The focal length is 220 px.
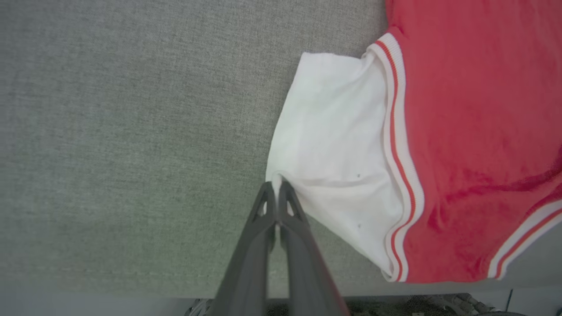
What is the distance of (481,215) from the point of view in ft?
0.504

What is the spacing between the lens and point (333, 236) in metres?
0.148

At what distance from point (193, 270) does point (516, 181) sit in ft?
0.815

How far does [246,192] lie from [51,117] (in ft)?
0.377

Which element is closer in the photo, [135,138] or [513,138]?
[135,138]

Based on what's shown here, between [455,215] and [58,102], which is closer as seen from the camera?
[58,102]

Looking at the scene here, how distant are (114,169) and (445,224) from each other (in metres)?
0.215

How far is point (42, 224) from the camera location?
0.114 meters

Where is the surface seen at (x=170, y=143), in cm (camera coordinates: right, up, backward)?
(-6.2, 0.5, -12.5)

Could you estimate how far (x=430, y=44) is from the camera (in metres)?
0.149

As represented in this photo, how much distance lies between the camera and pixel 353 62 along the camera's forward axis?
0.449 ft

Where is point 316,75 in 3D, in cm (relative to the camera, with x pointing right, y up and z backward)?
(2.3, 4.8, -13.3)

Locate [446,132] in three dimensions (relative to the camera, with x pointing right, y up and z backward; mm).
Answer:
(119, 14, -151)

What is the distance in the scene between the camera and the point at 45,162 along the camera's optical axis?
112mm

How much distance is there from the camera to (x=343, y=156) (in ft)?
0.440

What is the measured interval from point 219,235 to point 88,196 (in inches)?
3.01

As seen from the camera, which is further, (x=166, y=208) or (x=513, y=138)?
(x=513, y=138)

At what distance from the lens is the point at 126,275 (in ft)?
0.410

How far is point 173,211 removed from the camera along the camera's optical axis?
12.6cm

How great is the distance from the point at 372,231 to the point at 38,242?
198 mm

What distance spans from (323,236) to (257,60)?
0.123m
